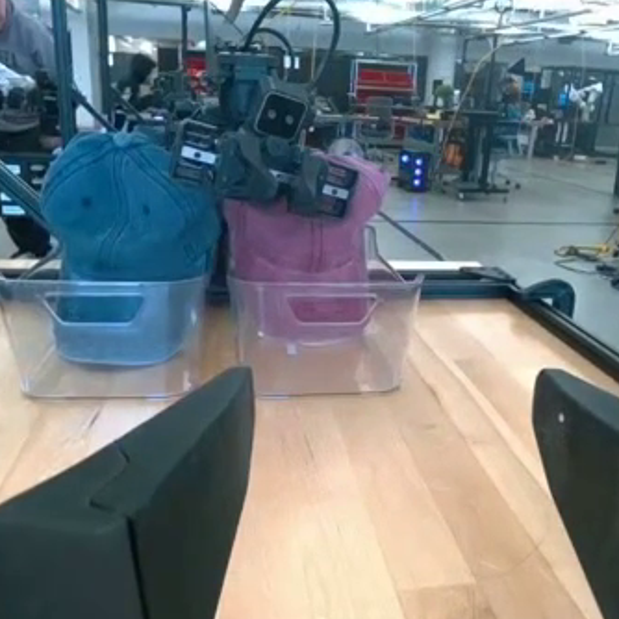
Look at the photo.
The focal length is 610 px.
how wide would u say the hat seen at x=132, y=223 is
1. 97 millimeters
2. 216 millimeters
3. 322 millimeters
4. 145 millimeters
4.

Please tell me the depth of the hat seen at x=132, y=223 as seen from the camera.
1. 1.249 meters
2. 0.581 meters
2.

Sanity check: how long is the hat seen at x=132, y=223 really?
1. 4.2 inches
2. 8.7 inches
2.

